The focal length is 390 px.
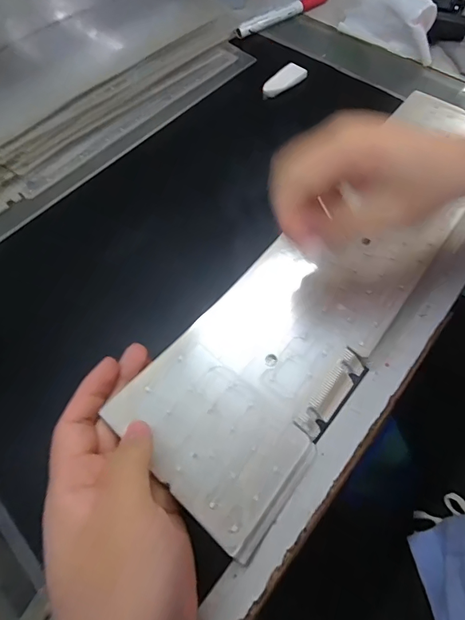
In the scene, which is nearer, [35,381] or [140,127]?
[35,381]

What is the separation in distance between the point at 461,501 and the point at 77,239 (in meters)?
0.454

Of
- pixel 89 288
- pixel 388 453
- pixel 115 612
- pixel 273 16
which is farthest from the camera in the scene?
pixel 388 453

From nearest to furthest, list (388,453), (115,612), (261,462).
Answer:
(115,612), (261,462), (388,453)

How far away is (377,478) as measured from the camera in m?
0.529

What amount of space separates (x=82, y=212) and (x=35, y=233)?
0.144 ft

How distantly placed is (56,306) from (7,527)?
158mm

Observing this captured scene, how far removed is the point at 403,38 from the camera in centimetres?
39.3

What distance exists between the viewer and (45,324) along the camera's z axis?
0.366 metres

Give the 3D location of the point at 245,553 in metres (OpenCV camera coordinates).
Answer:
(0.011, 0.133, 0.255)

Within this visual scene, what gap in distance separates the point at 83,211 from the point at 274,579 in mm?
334

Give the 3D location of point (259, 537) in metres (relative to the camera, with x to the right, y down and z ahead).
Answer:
(0.019, 0.128, 0.261)

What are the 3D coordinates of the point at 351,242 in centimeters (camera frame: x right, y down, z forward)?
(6.8, -3.9, 21.1)

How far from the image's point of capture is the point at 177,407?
0.908 ft

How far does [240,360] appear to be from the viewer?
290 mm

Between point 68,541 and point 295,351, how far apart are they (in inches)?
6.25

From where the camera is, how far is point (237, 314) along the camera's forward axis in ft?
0.996

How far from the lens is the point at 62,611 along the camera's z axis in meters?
0.208

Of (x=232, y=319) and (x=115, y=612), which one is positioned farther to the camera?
(x=232, y=319)

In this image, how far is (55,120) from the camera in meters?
0.378

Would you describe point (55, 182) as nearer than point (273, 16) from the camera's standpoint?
Yes

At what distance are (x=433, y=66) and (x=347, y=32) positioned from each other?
4.75 inches

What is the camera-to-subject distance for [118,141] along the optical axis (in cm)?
40.4
